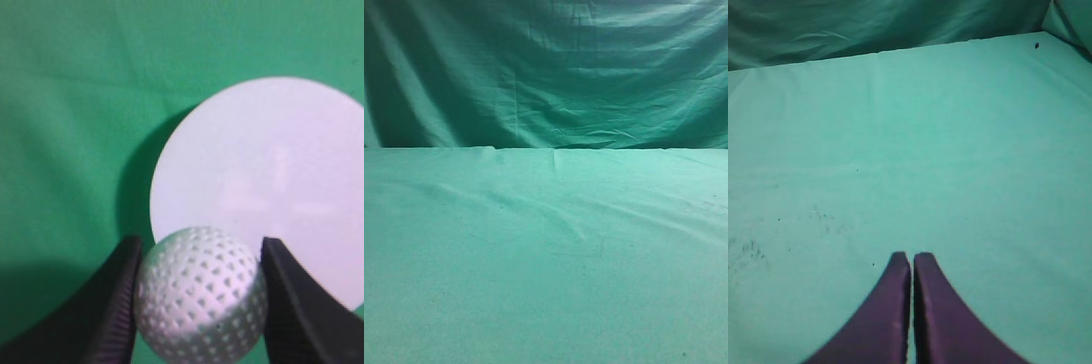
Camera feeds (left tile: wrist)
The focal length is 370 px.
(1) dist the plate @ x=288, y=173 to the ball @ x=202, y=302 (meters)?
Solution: Roughly 0.100 m.
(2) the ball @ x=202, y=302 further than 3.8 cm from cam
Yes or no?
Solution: yes
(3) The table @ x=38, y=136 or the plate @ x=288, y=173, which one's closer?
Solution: It looks like the plate is nearer.
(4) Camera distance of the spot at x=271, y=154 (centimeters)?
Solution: That's 17.4 cm.
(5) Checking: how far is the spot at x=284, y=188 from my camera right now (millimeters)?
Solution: It's roughly 175 mm from the lens.
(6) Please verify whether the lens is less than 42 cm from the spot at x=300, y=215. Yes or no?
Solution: yes
